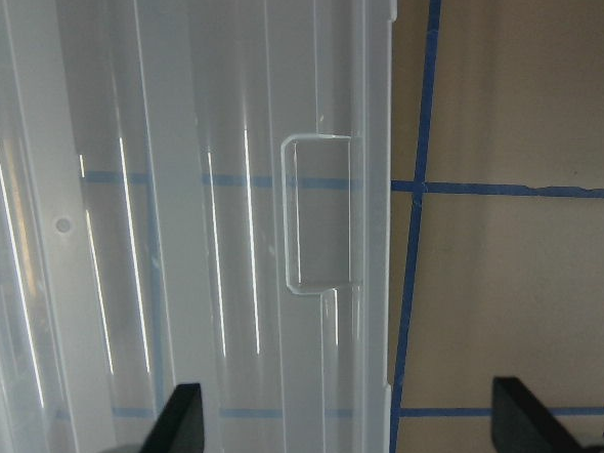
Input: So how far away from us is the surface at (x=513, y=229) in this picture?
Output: 45.1 cm
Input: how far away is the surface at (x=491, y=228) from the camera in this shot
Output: 45.0 cm
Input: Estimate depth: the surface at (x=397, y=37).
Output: 40.4 cm
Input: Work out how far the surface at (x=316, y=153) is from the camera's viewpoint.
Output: 42.5 cm
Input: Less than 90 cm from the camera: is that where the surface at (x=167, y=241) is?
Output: yes
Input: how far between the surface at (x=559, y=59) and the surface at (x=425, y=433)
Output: 38.8 cm
